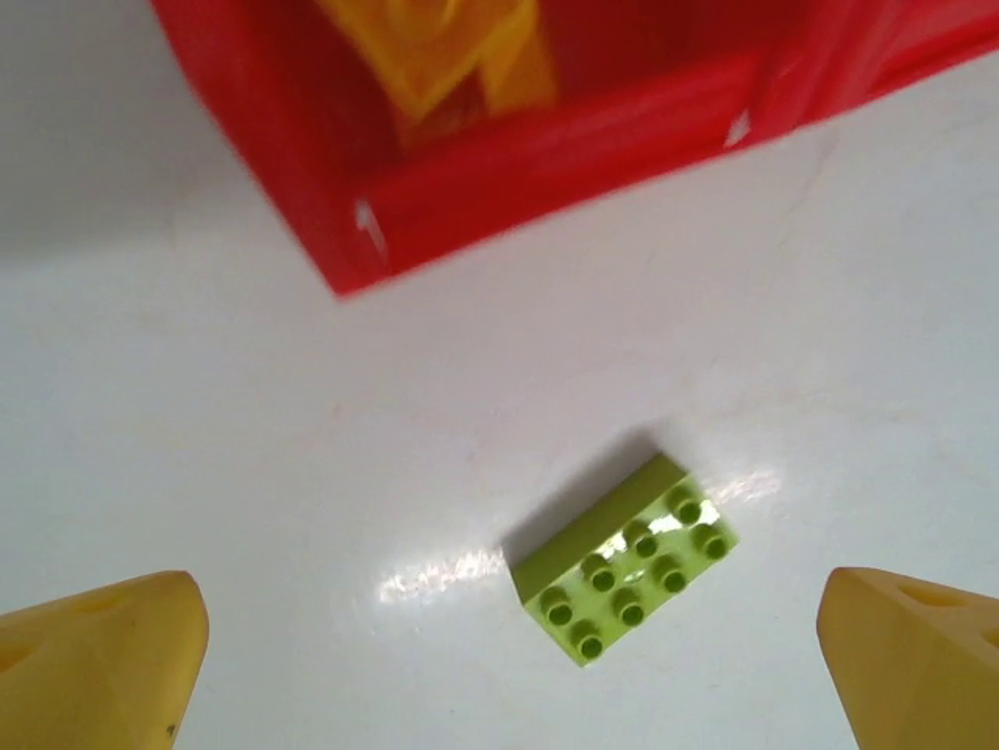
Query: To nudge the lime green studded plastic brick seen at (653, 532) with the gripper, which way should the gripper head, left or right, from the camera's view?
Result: Right
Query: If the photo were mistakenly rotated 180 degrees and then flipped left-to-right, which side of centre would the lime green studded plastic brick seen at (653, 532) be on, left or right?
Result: Right
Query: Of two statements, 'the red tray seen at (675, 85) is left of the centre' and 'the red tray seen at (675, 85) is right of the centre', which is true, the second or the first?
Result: The second
